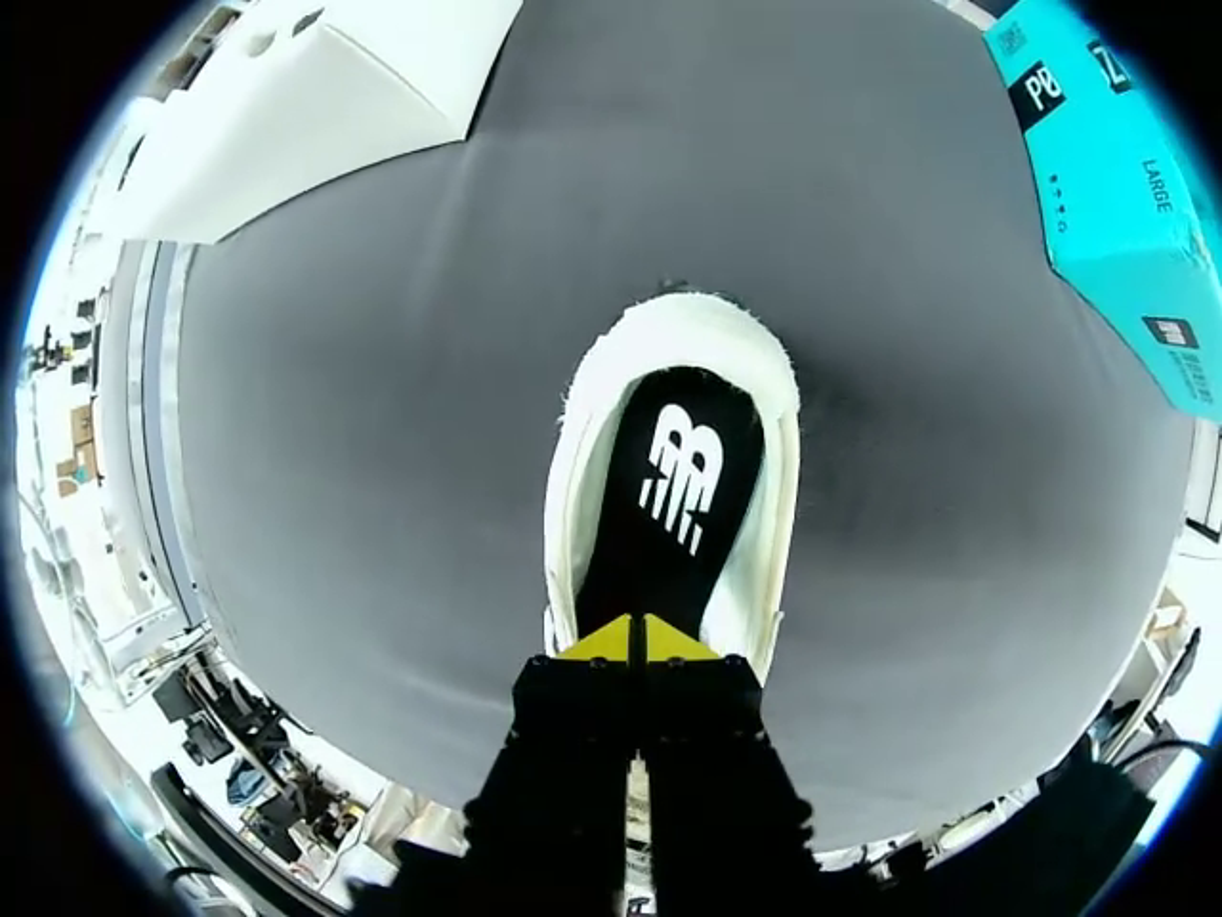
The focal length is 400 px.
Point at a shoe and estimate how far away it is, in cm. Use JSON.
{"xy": [673, 478], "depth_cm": 15.9}
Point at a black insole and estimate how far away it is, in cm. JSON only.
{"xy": [690, 440], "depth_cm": 15.3}
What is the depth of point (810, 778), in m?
0.253
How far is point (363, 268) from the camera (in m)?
0.187
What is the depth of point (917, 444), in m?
0.182
